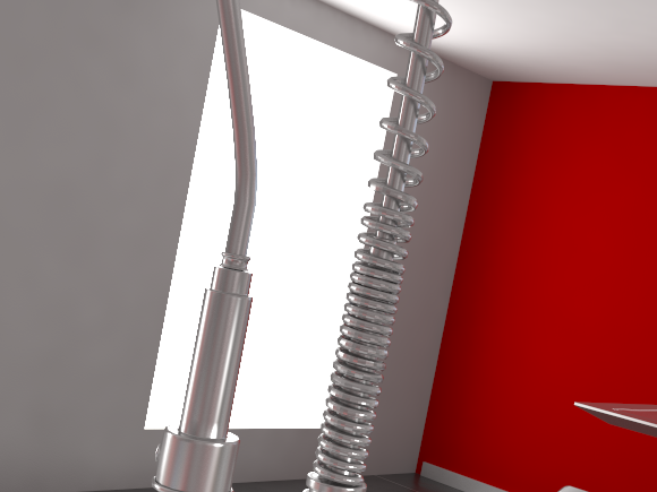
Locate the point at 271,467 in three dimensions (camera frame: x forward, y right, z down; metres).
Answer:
(5.56, -0.32, 1.24)

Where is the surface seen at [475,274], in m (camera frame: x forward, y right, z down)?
(6.38, 0.94, 0.18)

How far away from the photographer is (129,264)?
15.6 feet

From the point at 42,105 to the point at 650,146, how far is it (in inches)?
130

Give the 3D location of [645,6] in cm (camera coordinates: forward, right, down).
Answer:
(424, 134, -102)

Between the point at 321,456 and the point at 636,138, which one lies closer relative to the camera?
the point at 321,456

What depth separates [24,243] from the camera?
4.37 m

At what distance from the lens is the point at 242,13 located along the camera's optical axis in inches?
200

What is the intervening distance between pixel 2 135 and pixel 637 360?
349 cm

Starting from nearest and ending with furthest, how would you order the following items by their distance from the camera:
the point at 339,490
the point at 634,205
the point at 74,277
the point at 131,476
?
the point at 339,490, the point at 74,277, the point at 131,476, the point at 634,205

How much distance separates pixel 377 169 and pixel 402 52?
2.25 ft

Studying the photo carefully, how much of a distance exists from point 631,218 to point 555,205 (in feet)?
1.70

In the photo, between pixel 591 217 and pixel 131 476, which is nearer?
pixel 131 476

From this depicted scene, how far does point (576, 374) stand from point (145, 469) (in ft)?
8.22

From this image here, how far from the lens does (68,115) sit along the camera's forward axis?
444 cm

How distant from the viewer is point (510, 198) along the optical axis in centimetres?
627

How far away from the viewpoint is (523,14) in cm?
477

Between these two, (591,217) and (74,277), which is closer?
(74,277)

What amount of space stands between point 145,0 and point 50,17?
18.9 inches

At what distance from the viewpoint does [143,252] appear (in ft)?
15.7

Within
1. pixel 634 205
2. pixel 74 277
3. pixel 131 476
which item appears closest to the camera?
pixel 74 277

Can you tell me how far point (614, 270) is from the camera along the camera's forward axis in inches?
224

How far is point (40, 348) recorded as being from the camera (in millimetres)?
4480
